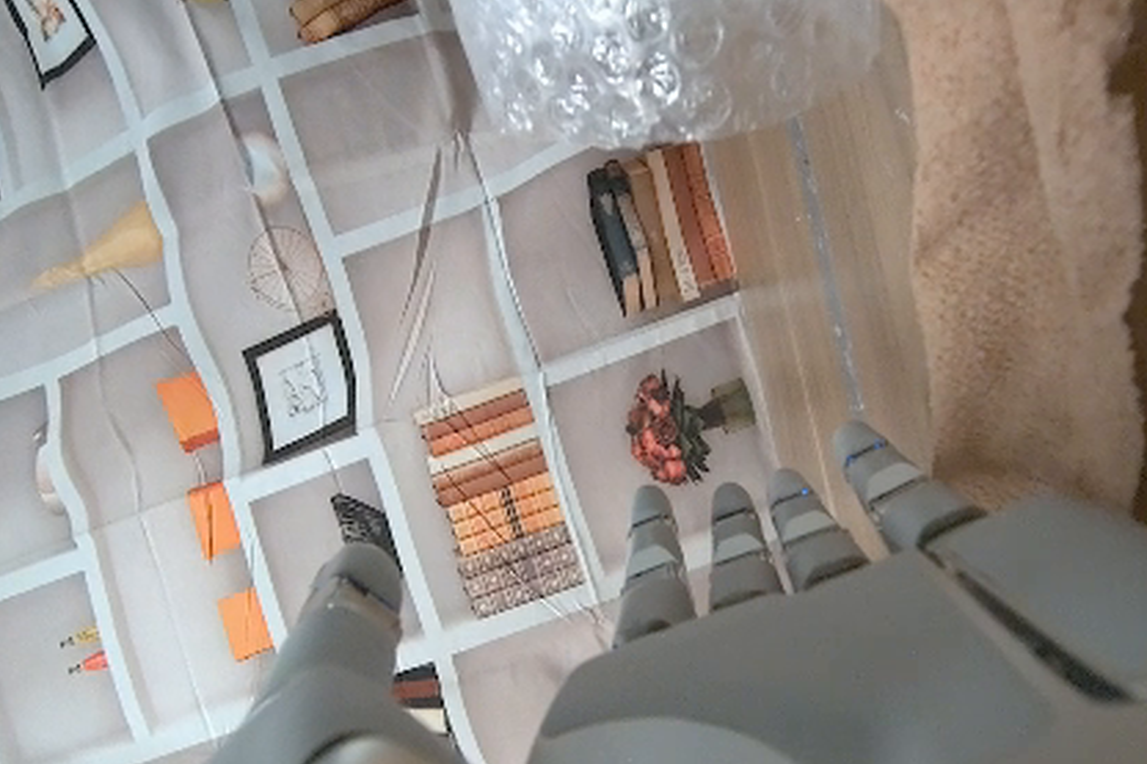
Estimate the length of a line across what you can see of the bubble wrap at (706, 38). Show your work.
Real span ~ 10.3 cm
Edge pixels: (461, 38), (878, 38)
Apparent span = 878 - 461 = 417 px
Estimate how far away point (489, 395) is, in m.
0.565
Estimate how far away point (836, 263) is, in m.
0.269
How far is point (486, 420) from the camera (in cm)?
56.6
